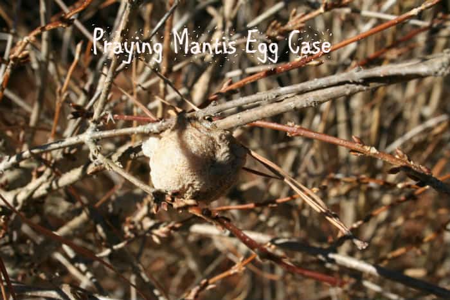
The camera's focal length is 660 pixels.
The distance separating the praying mantis egg case seen at (195,161) and the reddish branch seen at (275,257) is roughly 3.7 cm.
The scene depth at the praying mantis egg case is 19.6 cm.
The distance between the camera and the surface at (161,202) comes out to 18.6 cm.
The distance from the camera to the surface at (209,188) is 20.1 cm.
Measured from the camera, the reddish branch seen at (275,257) is 19.4 cm away.
